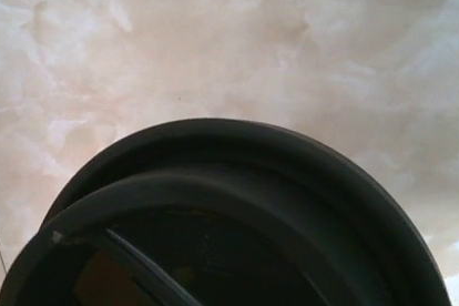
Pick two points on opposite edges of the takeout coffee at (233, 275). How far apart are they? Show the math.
Physical size ≈ 8.1 cm
Opposite edges: (7, 275), (440, 275)
Apparent size = 440 - 7 = 433 px
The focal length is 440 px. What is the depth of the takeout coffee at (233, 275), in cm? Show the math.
Depth = focal length × physical size / apparent size = 440 × 8.1 / 433 = 8.2 cm
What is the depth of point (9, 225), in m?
0.23
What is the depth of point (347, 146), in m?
0.19
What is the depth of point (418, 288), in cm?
8.0
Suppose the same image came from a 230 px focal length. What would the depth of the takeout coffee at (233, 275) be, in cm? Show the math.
Depth = focal length × physical size / apparent size = 230 × 8.1 / 433 = 4.3 cm
